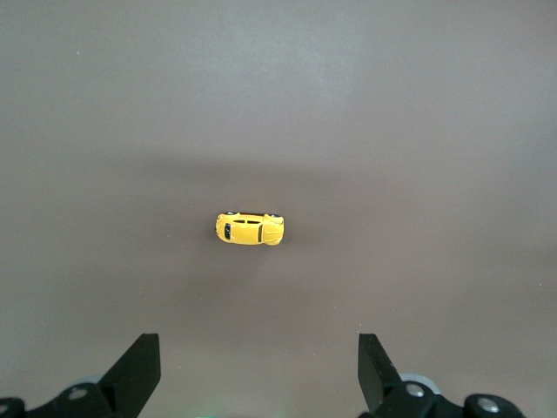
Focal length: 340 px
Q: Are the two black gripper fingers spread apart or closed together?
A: The two black fingers are spread wide apart.
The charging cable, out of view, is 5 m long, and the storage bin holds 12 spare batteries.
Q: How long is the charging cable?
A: The charging cable is 5 m long.
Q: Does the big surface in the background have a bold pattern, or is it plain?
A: It is plain grey with a slight sheen and some soft, darker smudgy shading.
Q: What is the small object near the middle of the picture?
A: A yellow toy car
Q: Is the point at x=61, y=307 further back in the scene than the point at x=50, y=133? Reply YES or NO.
A: YES
Q: Say the depth of the car at x=250, y=229.
A: 509 millimetres
